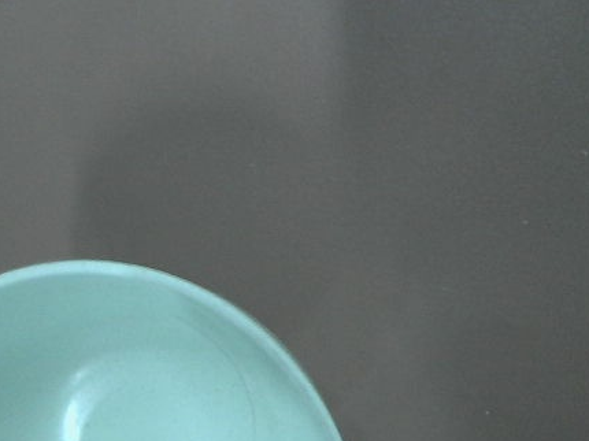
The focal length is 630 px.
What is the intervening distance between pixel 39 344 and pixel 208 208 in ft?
0.301

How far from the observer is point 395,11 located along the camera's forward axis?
0.790ft

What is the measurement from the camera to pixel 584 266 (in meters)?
0.228

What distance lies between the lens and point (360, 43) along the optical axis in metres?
0.245

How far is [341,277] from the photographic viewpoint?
0.253 meters

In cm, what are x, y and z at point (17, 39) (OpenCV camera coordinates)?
(-12.7, -8.3, 28.9)

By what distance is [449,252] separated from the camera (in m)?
0.241

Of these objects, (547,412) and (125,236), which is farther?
(125,236)

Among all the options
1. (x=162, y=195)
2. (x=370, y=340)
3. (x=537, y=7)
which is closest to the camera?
(x=537, y=7)

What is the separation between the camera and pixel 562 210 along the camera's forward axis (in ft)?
0.751

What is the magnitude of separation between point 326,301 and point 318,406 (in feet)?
0.213

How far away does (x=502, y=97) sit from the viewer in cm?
23.2

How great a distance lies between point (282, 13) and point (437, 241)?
0.362 ft

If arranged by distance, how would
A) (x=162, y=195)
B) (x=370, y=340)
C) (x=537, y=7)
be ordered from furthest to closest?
1. (x=162, y=195)
2. (x=370, y=340)
3. (x=537, y=7)

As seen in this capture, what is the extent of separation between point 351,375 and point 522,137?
0.371 feet

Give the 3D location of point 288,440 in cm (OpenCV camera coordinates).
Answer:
(-0.2, 6.8, 20.0)

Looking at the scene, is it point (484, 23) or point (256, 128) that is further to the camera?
point (256, 128)

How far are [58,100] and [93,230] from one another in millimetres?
61

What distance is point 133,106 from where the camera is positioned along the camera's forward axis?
274 millimetres

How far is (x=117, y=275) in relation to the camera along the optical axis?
0.631 feet

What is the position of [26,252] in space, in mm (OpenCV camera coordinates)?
(-123, 15, 294)

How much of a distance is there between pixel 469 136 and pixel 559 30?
0.161 feet
